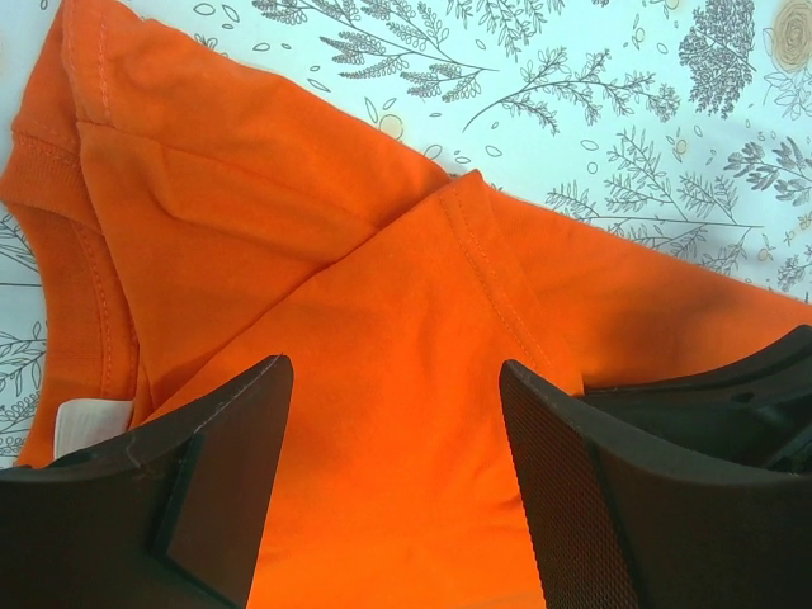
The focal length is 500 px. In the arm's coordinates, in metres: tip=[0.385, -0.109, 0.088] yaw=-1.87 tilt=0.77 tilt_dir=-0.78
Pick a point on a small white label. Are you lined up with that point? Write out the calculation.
Small white label: at (85, 421)
Spot straight below the gripper: (332, 323)
Error right in the picture ≈ -0.092 m
Error up in the picture ≈ -0.026 m
Picture right, in the arm's axes = (cos(yaw), sin(yaw)) = (cos(-1.87), sin(-1.87)) = (-0.295, -0.956)
Picture up, in the arm's axes = (-sin(yaw), cos(yaw)) = (0.956, -0.295)
Move = error right × picture right + error up × picture up = -0.092 × (-0.295, -0.956) + (-0.026) × (0.956, -0.295) = (0.002, 0.096) m
New position = tip + move = (0.385, -0.109) + (0.002, 0.096) = (0.387, -0.013) m
Length of the move = √(0.002² + 0.096²) = 0.096 m
Lined up (within 0.02 m)? 0.096 ≥ 0.02, so no
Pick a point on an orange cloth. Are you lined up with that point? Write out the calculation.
Orange cloth: at (218, 222)
Spot straight below the gripper: (332, 323)
Error right in the picture ≈ -0.042 m
Error up in the picture ≈ 0.042 m
Picture right, in the arm's axes = (cos(yaw), sin(yaw)) = (cos(-1.87), sin(-1.87)) = (-0.295, -0.956)
Picture up, in the arm's axes = (-sin(yaw), cos(yaw)) = (0.956, -0.295)
Move = error right × picture right + error up × picture up = -0.042 × (-0.295, -0.956) + 0.042 × (0.956, -0.295) = (0.053, 0.028) m
New position = tip + move = (0.385, -0.109) + (0.053, 0.028) = (0.438, -0.081) m
Length of the move = √(0.053² + 0.028²) = 0.060 m
Lined up (within 0.02 m)? 0.060 ≥ 0.02, so no
